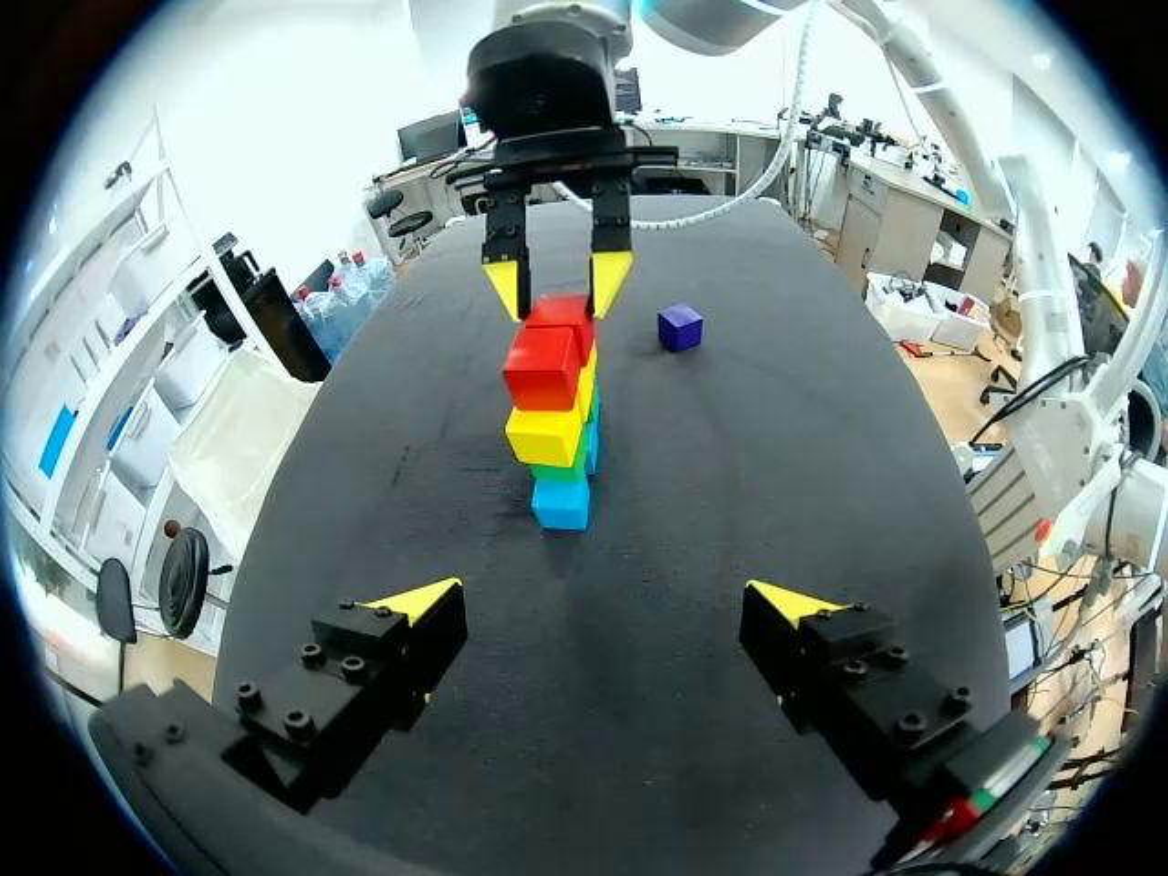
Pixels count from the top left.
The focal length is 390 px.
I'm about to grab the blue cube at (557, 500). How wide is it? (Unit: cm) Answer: 3.5
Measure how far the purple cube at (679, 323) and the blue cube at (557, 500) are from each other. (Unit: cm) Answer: 19.4
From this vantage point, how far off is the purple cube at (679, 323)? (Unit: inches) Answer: 12.7
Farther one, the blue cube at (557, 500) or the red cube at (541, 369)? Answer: blue cube
